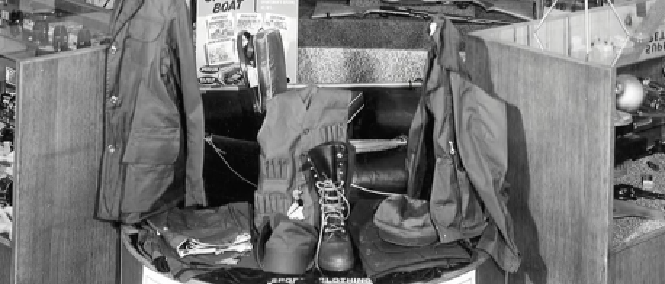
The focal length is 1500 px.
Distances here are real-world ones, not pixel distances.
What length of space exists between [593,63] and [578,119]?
0.18m

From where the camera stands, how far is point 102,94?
4844 millimetres

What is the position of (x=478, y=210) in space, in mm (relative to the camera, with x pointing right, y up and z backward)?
(458, -217, -4750)

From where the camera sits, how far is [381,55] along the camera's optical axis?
6.90m

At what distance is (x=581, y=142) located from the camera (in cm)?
479

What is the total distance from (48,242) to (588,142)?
5.72 feet

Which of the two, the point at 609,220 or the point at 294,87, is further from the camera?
the point at 294,87

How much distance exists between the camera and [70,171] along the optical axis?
15.8 ft

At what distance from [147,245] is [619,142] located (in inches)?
65.4

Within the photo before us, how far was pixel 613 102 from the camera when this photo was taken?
15.5 feet

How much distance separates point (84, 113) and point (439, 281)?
1.25 meters

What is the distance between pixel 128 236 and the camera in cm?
487

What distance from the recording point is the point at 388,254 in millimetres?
4632

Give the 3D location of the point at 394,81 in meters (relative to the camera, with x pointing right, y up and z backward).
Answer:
(0.28, 0.27, -6.74)

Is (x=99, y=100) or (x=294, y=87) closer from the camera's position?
(x=99, y=100)

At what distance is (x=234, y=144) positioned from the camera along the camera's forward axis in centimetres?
537

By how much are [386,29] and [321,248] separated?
8.20 ft

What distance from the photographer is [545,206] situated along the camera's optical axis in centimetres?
493

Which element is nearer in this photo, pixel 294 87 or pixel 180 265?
pixel 180 265

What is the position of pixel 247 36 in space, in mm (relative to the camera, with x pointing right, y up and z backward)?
(-331, 410, -5856)

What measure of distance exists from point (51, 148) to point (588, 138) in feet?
5.56
